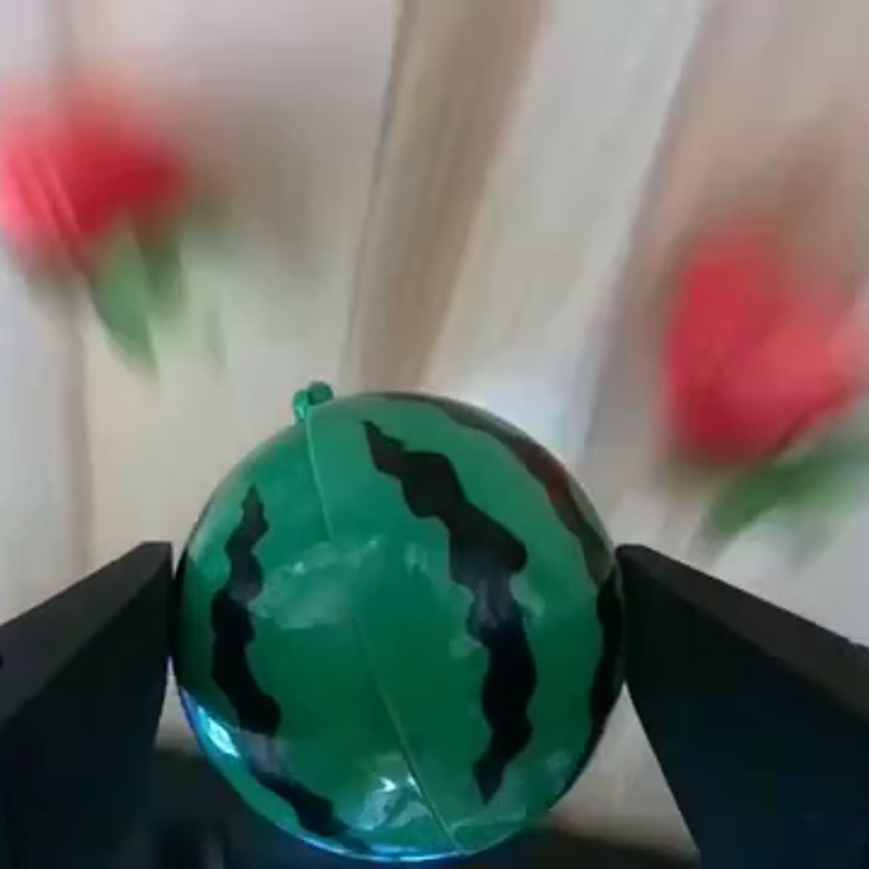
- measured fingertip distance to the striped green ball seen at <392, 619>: 3 centimetres.
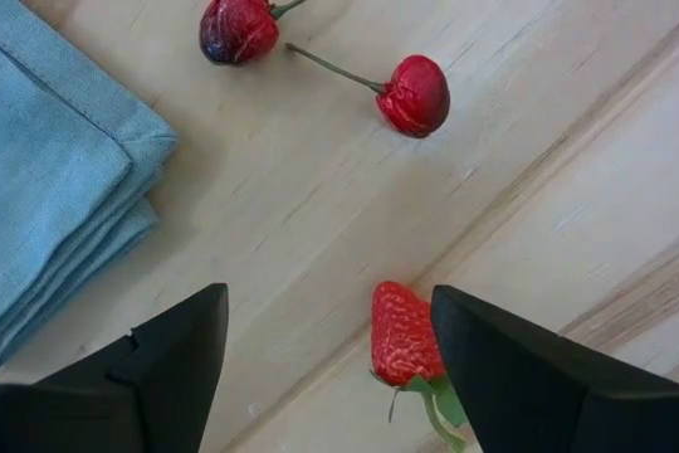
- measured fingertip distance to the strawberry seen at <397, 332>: 3 centimetres.
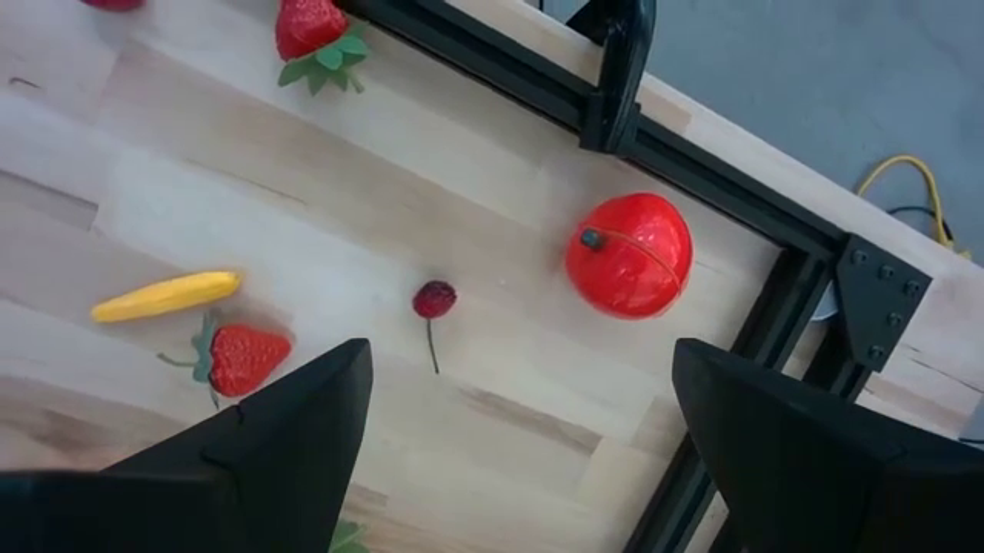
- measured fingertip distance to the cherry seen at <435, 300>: 13 centimetres.
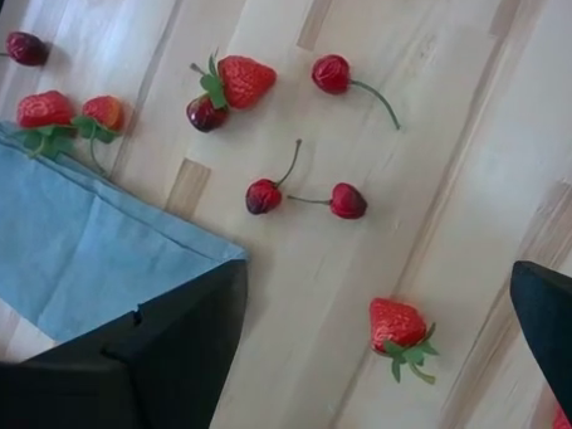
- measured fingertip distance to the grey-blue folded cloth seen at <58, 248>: 28 centimetres.
